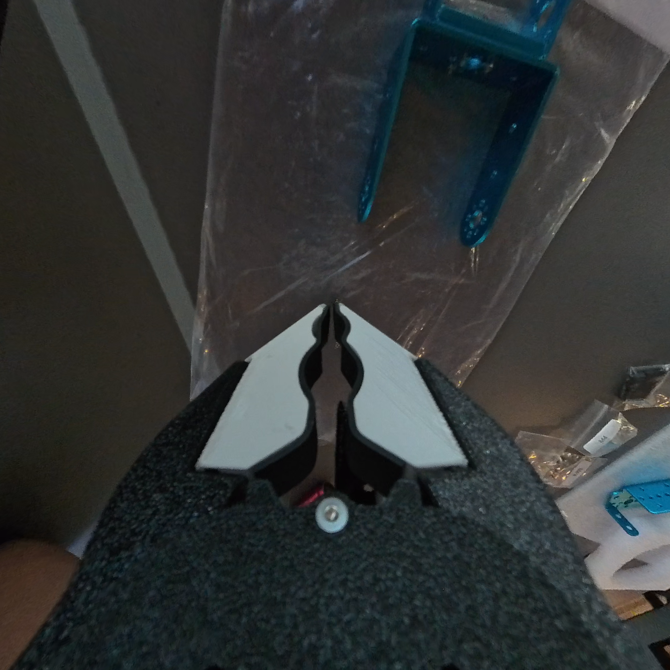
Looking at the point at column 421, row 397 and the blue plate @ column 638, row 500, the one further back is the blue plate @ column 638, row 500.
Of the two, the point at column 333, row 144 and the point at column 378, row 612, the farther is the point at column 333, row 144.
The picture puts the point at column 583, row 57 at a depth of 0.116 meters.
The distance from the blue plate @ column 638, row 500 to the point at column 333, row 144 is 0.360 meters.
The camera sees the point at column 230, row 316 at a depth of 0.160 meters.
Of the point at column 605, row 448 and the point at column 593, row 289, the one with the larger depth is the point at column 605, row 448.
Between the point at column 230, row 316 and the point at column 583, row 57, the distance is 0.198 meters.
